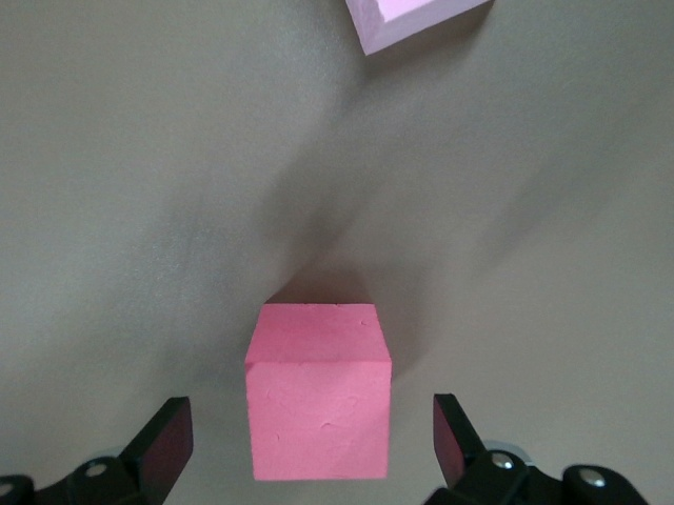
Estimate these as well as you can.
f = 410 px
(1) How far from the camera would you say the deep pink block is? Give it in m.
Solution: ~0.154 metres
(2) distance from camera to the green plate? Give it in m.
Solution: not in frame
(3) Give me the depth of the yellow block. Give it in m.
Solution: not in this picture
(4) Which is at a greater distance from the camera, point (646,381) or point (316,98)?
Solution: point (646,381)
